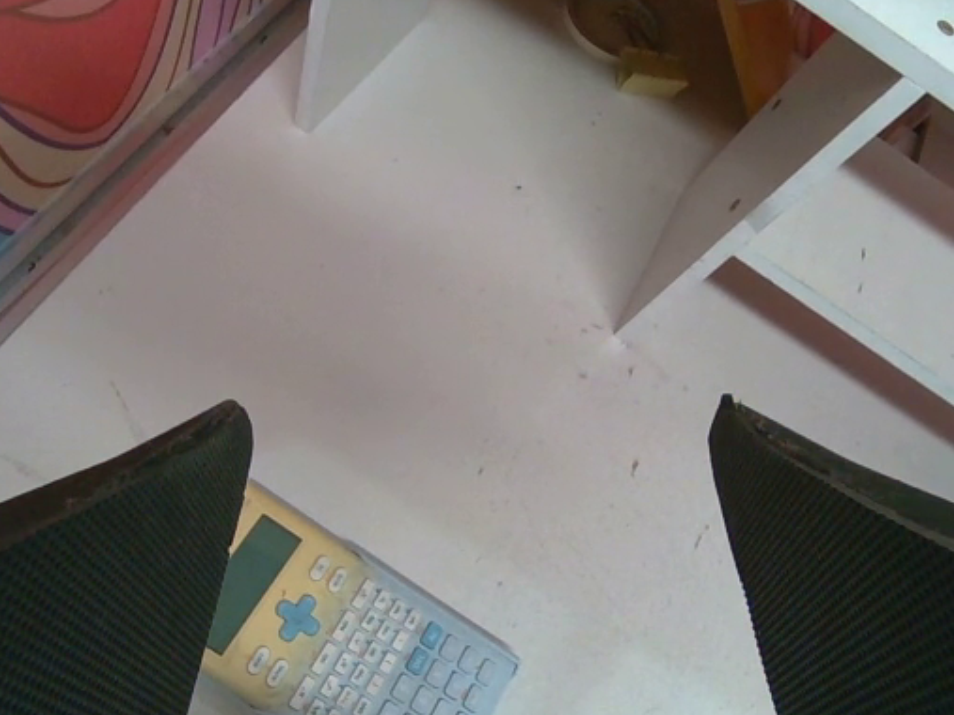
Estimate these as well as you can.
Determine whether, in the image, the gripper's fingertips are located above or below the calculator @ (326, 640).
above

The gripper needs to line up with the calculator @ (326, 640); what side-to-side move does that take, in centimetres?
7.2 cm to the left

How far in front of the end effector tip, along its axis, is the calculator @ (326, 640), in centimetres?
2.3 cm

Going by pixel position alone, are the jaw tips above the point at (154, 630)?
yes

